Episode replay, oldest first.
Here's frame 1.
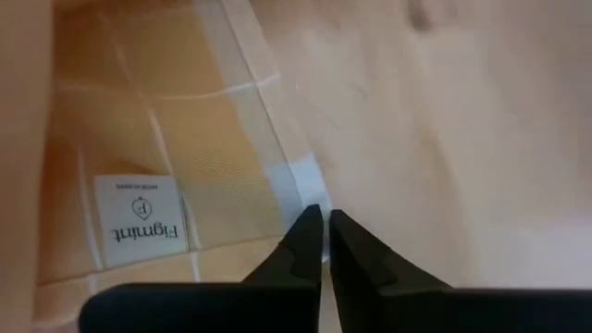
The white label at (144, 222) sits 102 mm from the camera.
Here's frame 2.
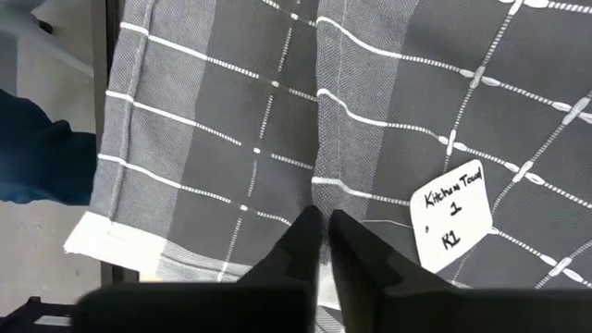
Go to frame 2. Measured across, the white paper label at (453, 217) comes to 41 mm.
